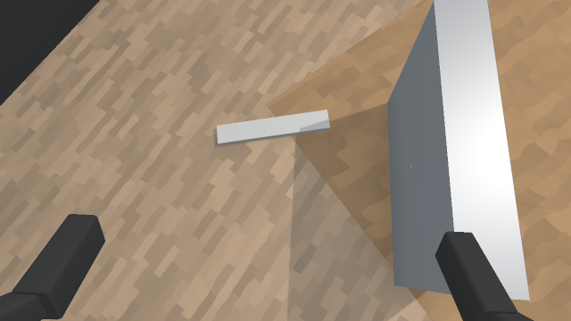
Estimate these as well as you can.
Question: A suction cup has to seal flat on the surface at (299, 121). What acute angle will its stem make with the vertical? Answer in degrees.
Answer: 0°.

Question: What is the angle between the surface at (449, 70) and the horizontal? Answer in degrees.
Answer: 0°.

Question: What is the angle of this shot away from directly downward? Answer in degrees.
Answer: 18°.

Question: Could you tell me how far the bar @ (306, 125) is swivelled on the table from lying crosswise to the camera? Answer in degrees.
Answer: 7°.

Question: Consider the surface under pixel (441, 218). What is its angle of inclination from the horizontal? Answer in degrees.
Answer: 90°.

